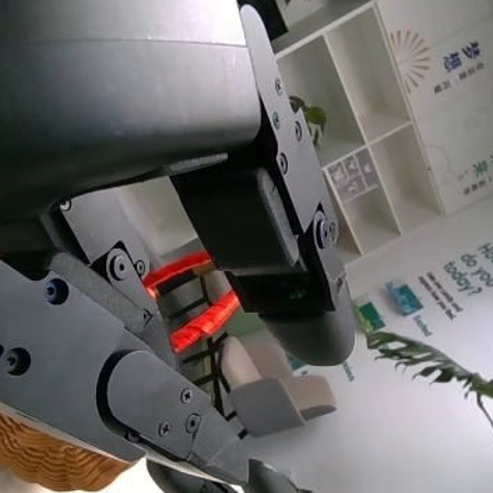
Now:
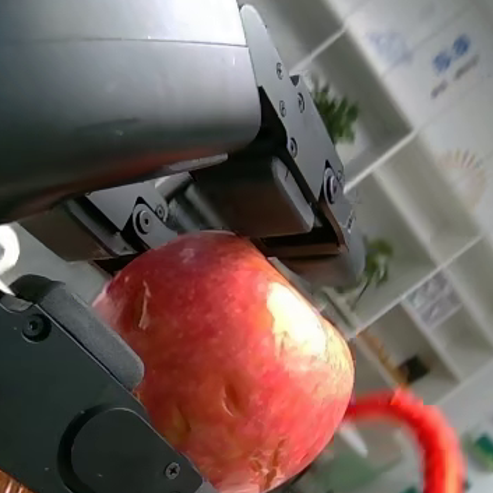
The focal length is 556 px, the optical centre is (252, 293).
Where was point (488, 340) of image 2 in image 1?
[393, 221]
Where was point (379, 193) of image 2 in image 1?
[325, 57]
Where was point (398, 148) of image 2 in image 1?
[353, 15]
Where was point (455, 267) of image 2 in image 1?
[380, 147]
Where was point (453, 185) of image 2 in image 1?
[396, 65]
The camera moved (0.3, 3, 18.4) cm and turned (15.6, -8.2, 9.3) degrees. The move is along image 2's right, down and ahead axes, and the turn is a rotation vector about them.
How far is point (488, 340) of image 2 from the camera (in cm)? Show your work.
Match in image 1: (393, 221)
Lens distortion: small
With the camera's turn undone = (393, 221) rotated by (-15.6, 8.2, -9.3) degrees = (479, 343)
Disparity in x = 479 − 488 = -9 px, too small to triangulate
Depth ≈ 395.8 cm
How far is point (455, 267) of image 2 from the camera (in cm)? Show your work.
Match in image 1: (380, 147)
Lens distortion: small
With the camera's turn undone = (380, 147) rotated by (-15.6, 8.2, -9.3) degrees = (447, 273)
Disparity in x = 447 − 455 = -8 px, too small to triangulate
Depth ≈ 389.3 cm
